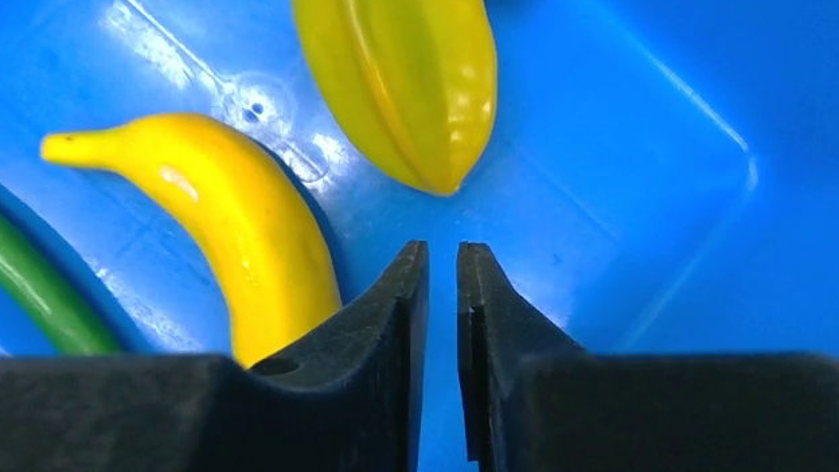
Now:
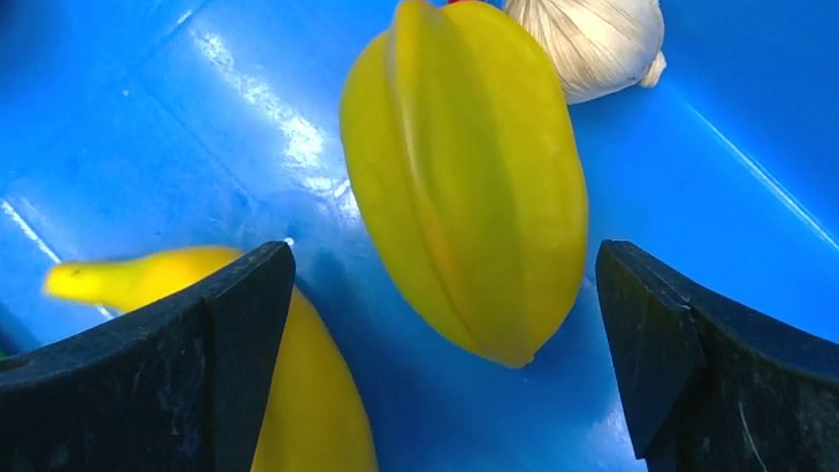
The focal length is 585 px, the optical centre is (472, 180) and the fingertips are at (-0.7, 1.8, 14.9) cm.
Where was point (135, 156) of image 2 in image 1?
[105, 49]
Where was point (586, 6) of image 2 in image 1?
out of view
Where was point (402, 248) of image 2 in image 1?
[350, 102]
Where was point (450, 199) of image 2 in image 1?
[387, 53]
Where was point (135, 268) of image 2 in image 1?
[122, 132]
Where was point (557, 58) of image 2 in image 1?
out of view
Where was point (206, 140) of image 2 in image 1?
[170, 32]
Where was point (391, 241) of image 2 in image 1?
[341, 98]
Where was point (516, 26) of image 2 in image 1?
out of view
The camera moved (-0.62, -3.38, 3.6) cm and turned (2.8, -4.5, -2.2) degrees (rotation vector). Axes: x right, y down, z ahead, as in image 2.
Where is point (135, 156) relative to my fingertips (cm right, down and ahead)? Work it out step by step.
Same point in image 1: (105, 49)
Lens distortion: small
With the camera's turn undone = (105, 49) rotated by (-2.8, 4.5, 2.2) degrees = (174, 71)
Parallax in y = 71 - 156 = -85 px
Pixels from centre = 71 - 180 = -109 px
Depth = (focal length * move down - pixels from centre * move ahead) / parallax = (585 * (-3.38) - (-109) * 3.6) / (-85) = (-1977.3 - (-392.4)) / (-85) = -1584.9 / (-85) = 18.6 cm
Right of the camera = (x - centre x) * depth / focal length = (135 - 472) * 18.6 / 585 = -10.7 cm
Down from the camera = (y - centre y) * depth / focal length = (156 - 180) * 18.6 / 585 = -0.8 cm
From the fingertips = (right, down, depth) - fingertips = (-10.7, -0.8, 18.6) - (-0.7, 1.8, 14.9) = (-10.0, -2.6, 3.7) cm
If I closed now, would that point be between the fingertips? no
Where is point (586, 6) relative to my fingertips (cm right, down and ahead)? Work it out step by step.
Same point in image 1: out of view, so can't triangulate
Depth ~ 14.8 cm
Right of the camera = (x - centre x) * depth / focal length = (586 - 472) * 14.8 / 585 = 2.9 cm
Down from the camera = (y - centre y) * depth / focal length = (6 - 180) * 14.8 / 585 = -4.4 cm
From the fingertips = (right, down, depth) - fingertips = (2.9, -4.4, 14.8) - (-0.7, 1.8, 14.9) = (3.6, -6.2, -0.1) cm
If I closed now, would that point be between the fingertips? no
